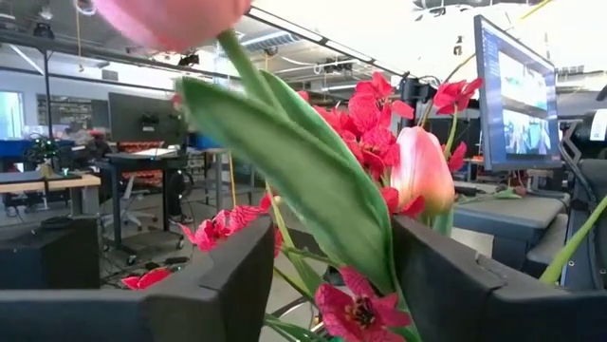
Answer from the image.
**How far must the end effector travel sideways and vertically to aim directly at the green leaf at pixel x=295, y=162 (cm)?**
left by 1.3 cm / up by 2.7 cm

**The pale pink tulip at pixel x=423, y=171 is the target. How far do I shift sideways and vertically to align (cm)?**
right by 4.5 cm / up by 0.7 cm

**Where along the depth axis is the green leaf at pixel x=295, y=162, counting from the camera (cm)?**
9.1 cm

